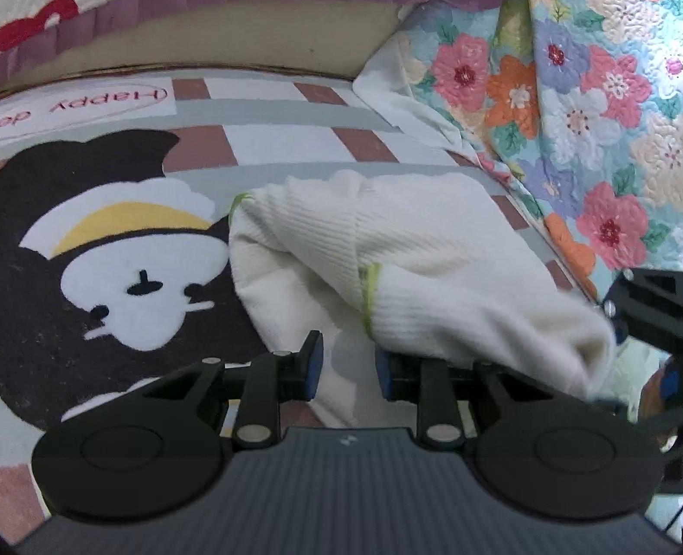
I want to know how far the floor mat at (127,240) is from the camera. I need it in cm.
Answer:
18.7 cm
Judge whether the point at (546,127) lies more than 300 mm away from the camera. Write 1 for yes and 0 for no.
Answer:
1
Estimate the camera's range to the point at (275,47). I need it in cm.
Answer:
39.3 cm
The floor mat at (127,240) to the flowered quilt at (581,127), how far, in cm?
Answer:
67.5 cm
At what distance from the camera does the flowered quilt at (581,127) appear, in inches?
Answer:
16.4 in
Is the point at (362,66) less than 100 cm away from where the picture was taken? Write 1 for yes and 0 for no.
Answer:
1
